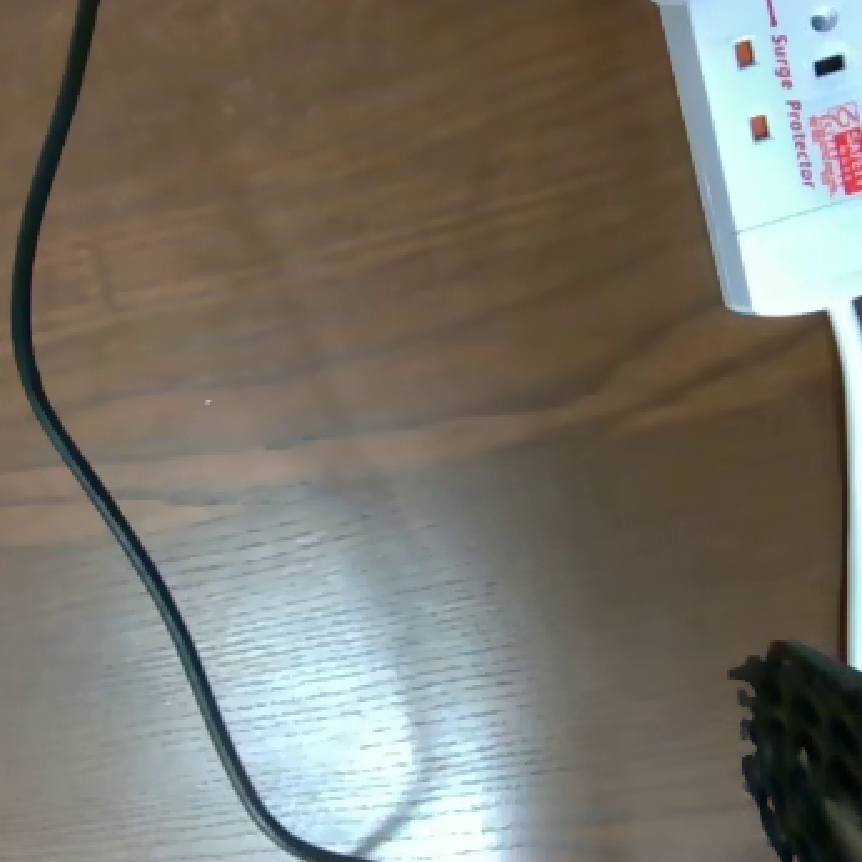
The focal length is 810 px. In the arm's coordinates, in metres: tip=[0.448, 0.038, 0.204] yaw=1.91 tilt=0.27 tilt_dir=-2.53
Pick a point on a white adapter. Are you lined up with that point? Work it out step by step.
White adapter: pixel (798, 66)
Spot straight below the gripper: (360, 438)
Offset right in the image ≈ 0.131 m
Offset up in the image ≈ 0.120 m
Image right, in the arm's axes = (cos(yaw), sin(yaw)) = (cos(1.91), sin(1.91)) = (-0.333, 0.943)
Image up, in the arm's axes = (-sin(yaw), cos(yaw)) = (-0.943, -0.333)
Move = offset right · image right + offset up · image up = 0.131 · (-0.333, 0.943) + 0.120 · (-0.943, -0.333) = (-0.157, 0.084) m
Target = tip + move = (0.448, 0.038) + (-0.157, 0.084) = (0.291, 0.122) m
Distance to move = √((-0.157)² + 0.084²) = 0.178 m
Lined up (within 0.02 m)? 0.178 ≥ 0.02, so no
